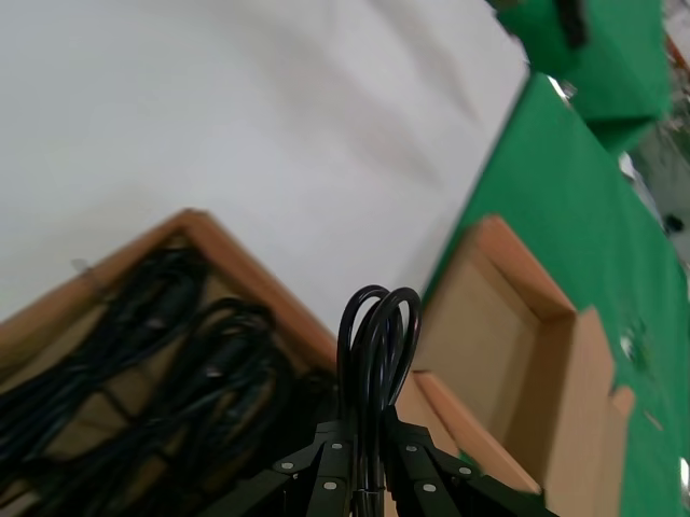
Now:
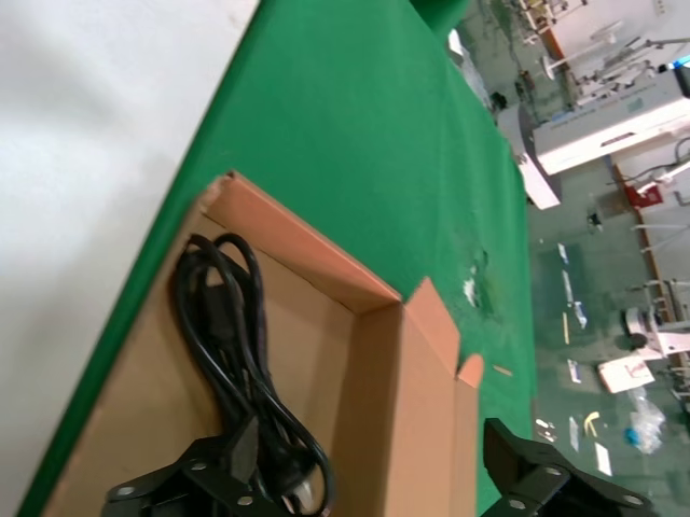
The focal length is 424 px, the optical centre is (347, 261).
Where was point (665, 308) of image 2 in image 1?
out of view
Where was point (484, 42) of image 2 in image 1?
[660, 167]
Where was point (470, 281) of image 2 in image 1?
[627, 339]
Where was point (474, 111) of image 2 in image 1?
[642, 218]
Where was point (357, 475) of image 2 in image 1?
[540, 400]
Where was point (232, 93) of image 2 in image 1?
[485, 180]
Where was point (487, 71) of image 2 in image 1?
[661, 195]
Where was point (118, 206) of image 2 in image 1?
[439, 222]
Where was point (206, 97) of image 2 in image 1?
[474, 180]
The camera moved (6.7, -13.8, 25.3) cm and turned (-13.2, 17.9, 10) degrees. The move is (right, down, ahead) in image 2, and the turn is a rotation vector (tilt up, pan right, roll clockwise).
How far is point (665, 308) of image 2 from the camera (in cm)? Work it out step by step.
Same point in image 1: out of view, so can't triangulate
Depth ≈ 592.6 cm
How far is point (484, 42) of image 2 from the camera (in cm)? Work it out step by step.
Same point in image 1: (660, 167)
Lens distortion: small
With the camera's turn undone = (660, 167) rotated by (13.2, -17.9, -10) degrees = (480, 41)
Parallax in x = 480 - 484 = -4 px, too small to triangulate
Depth ≈ 375.4 cm
